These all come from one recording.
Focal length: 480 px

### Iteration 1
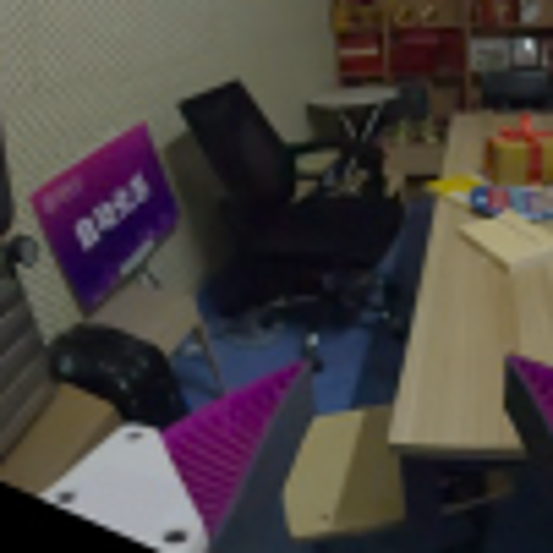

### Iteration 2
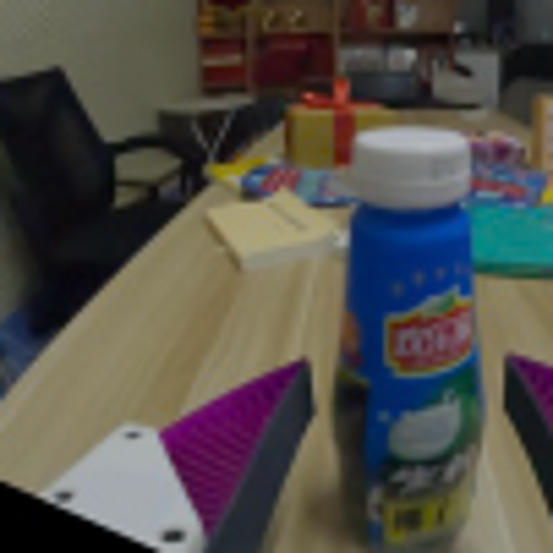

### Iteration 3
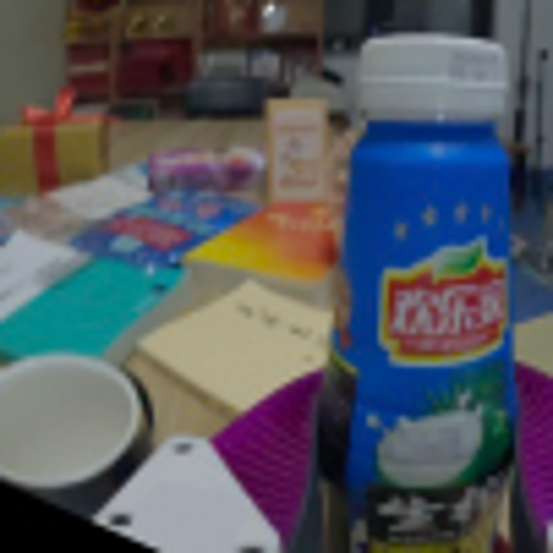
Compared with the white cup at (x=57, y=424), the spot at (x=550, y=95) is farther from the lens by 2.88m.
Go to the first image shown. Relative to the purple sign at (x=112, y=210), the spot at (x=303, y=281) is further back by 0.48m.
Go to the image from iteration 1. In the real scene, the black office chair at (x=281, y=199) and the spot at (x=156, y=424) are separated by 1.14m, point to point.
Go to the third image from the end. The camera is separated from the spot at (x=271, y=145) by 1.98m.
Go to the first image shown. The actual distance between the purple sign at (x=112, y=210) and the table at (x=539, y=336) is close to 1.41m.
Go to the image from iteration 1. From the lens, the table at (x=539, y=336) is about 0.66m away.
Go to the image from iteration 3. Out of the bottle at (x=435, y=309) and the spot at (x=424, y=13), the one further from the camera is the spot at (x=424, y=13).
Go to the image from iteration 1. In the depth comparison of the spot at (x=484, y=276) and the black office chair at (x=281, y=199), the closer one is the spot at (x=484, y=276).
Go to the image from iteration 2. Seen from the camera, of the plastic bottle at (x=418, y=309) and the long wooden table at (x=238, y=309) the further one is the long wooden table.
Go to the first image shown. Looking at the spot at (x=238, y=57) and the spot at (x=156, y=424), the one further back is the spot at (x=238, y=57).
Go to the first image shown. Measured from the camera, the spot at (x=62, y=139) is 1.38m away.
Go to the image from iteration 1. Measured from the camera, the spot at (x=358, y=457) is 0.93m away.
